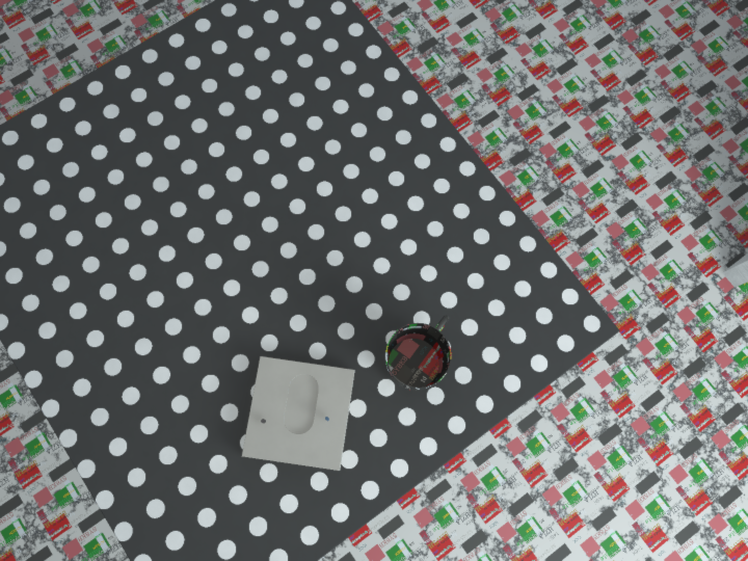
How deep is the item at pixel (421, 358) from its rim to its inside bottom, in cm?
10

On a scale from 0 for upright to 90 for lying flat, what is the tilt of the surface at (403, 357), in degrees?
90

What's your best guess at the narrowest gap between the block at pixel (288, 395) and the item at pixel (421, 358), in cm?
5

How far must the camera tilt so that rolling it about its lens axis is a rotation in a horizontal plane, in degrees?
14

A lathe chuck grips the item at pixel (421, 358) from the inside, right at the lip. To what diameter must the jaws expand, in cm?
10

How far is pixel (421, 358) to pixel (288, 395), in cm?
22

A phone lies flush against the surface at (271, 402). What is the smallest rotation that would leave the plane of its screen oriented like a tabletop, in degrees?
0

